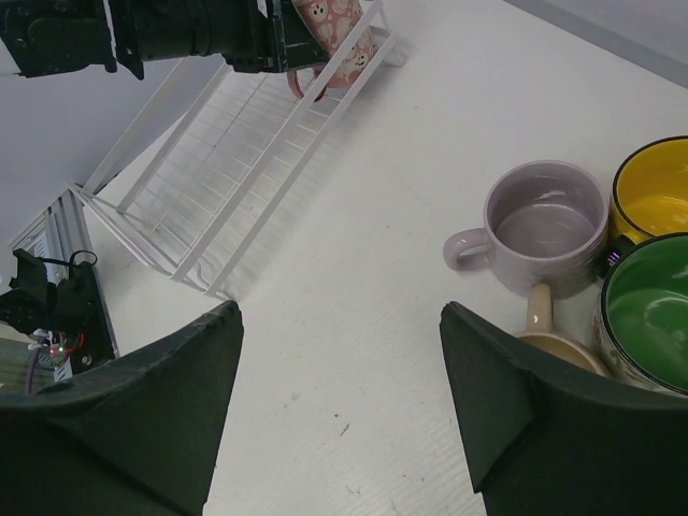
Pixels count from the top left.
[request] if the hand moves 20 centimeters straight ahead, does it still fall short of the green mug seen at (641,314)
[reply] nope
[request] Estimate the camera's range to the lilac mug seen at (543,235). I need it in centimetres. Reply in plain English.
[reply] The lilac mug seen at (543,235) appears at a camera distance of 40.1 centimeters.
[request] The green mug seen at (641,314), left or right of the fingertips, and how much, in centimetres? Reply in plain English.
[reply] The side-to-side move that centers the gripper on the green mug seen at (641,314) is 24.7 centimeters right.
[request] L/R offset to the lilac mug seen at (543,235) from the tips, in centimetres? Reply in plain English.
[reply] The horizontal offset in the image from the tool tip to the lilac mug seen at (543,235) is 19.2 centimeters right.
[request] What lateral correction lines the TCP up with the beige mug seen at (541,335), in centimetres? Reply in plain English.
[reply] The side-to-side move that centers the gripper on the beige mug seen at (541,335) is 13.9 centimeters right.
